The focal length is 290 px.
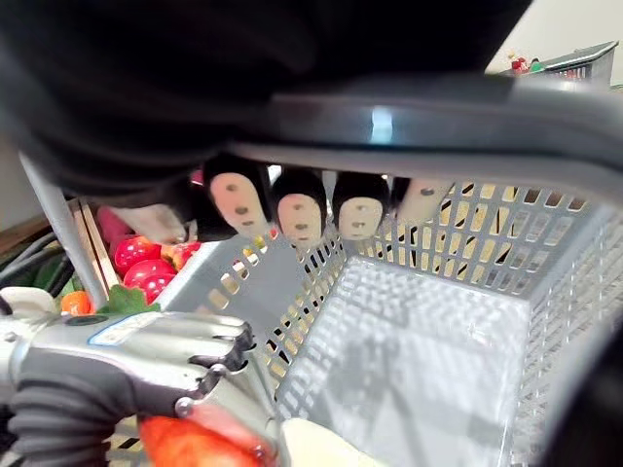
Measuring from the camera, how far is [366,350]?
316 mm

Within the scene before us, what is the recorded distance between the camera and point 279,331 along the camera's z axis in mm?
299

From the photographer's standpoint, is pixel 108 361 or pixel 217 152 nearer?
pixel 217 152

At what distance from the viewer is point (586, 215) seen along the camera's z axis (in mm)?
225

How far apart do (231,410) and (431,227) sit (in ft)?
0.879

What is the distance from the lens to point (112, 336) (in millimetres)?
133

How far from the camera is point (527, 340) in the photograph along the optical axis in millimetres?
272

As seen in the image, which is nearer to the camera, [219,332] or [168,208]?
[168,208]

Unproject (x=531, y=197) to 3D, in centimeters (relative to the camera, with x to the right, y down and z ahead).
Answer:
(19.0, -4.0, 24.5)

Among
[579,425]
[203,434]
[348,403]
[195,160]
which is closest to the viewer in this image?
[195,160]

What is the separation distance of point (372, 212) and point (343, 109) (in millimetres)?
35

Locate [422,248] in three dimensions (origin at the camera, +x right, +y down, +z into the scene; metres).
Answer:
(0.135, 0.004, 0.331)

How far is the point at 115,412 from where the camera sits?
0.119 metres

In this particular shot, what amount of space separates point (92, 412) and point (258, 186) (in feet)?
0.377

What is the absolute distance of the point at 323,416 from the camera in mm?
298

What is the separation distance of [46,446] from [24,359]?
3.7cm

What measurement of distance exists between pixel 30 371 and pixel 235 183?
12.5 cm

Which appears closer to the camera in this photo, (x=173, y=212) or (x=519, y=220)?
(x=173, y=212)

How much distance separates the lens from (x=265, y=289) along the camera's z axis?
0.265m

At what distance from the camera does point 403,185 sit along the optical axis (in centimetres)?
7.9

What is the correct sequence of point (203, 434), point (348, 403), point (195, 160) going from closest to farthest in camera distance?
point (195, 160) → point (203, 434) → point (348, 403)

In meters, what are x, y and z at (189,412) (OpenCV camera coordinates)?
(-0.044, 0.064, 0.113)

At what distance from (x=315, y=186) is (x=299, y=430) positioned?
116 mm
